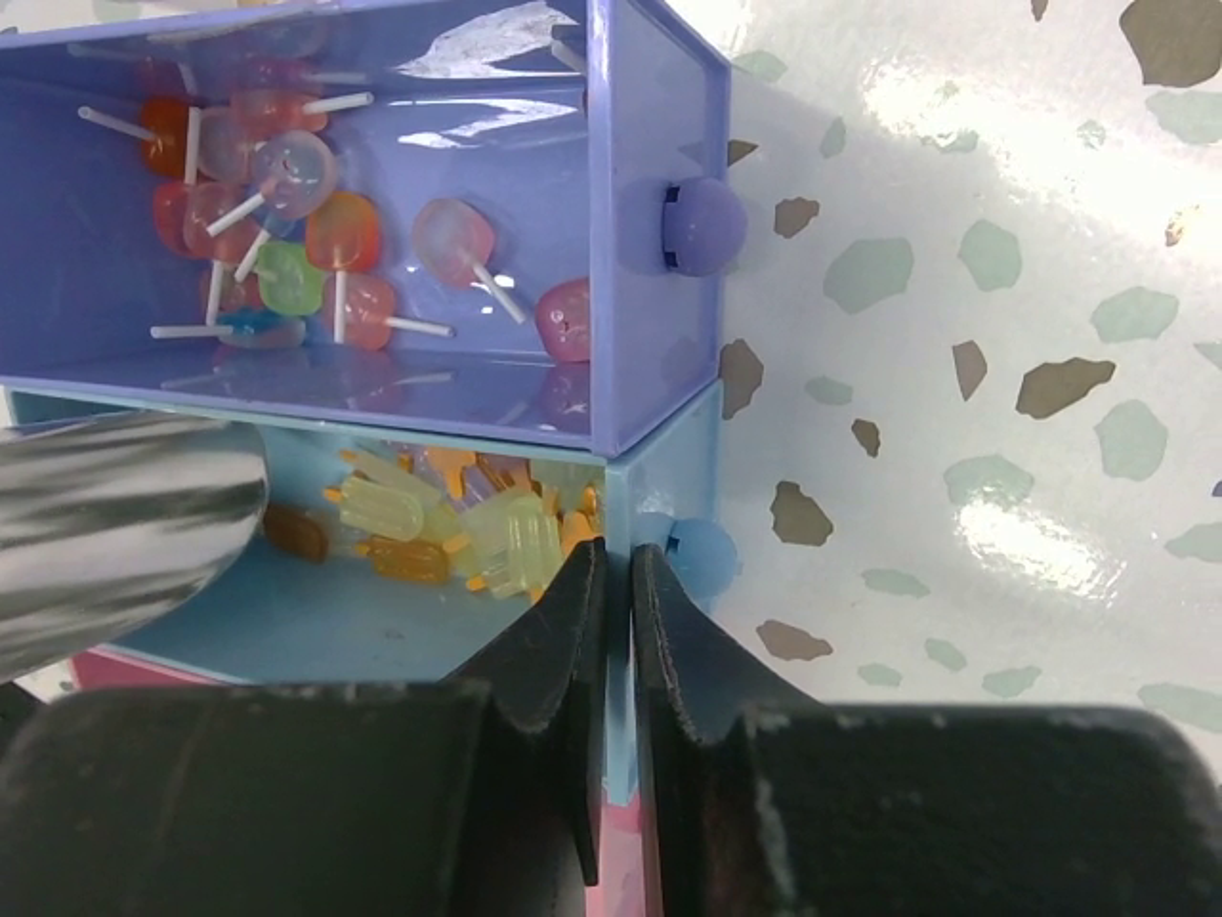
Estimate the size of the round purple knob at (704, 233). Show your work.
Actual size ≈ 1.7 cm
Opposite edges: (704, 178), (704, 276)
Size in the image = 276 − 178 = 98 px
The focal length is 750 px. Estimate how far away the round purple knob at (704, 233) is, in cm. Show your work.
Depth = focal length × actual size ÷ size in the image = 750 × 1.7 ÷ 98 = 13.0 cm
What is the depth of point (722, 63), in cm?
15.8
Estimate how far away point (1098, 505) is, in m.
0.17
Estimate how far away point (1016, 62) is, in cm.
15.3
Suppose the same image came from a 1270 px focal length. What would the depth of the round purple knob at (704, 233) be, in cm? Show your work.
Depth = focal length × actual size ÷ size in the image = 1270 × 1.7 ÷ 98 = 22.0 cm
